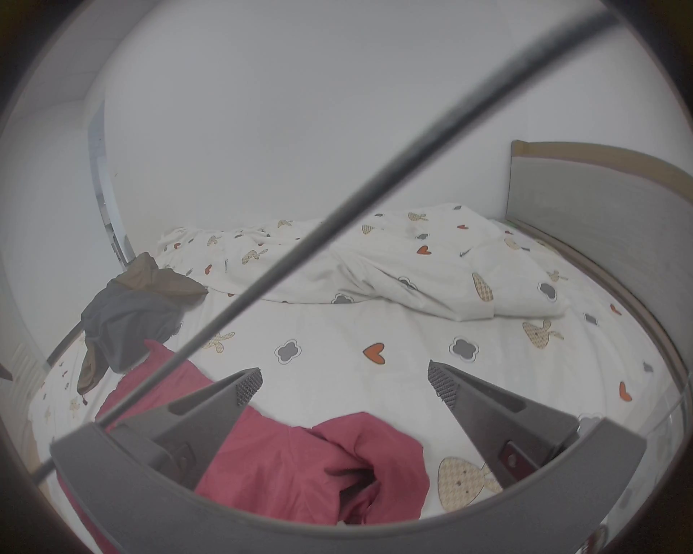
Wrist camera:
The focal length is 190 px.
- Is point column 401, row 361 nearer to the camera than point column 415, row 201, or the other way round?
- That's point column 401, row 361.
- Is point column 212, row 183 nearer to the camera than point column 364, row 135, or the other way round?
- That's point column 364, row 135.
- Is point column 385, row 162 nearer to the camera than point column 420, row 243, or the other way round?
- That's point column 420, row 243.
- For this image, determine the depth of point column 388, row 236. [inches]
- 20.8 in.
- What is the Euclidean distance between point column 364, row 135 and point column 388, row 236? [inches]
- Around 20.0 in.
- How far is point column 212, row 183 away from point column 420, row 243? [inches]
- About 42.4 in, straight-line.
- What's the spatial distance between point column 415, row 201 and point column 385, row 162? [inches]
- Approximately 8.8 in.
